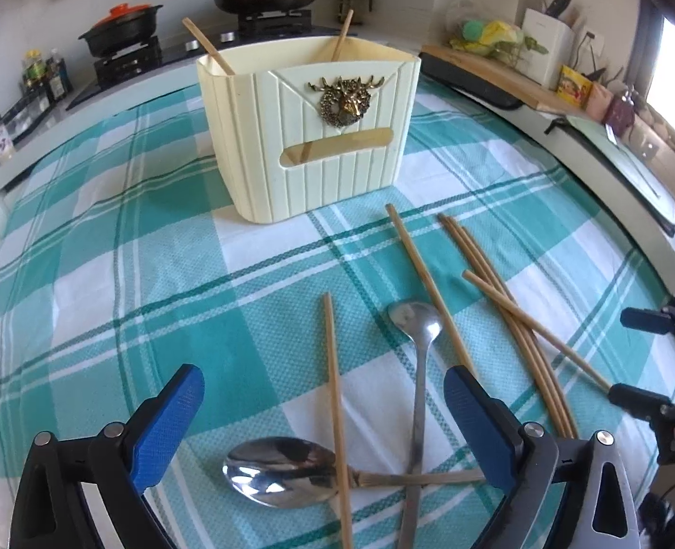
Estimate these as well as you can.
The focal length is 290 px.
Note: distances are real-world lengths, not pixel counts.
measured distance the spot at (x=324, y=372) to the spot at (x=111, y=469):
131 millimetres
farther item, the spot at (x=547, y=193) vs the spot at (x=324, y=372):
the spot at (x=547, y=193)
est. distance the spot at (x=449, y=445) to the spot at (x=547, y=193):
333 millimetres
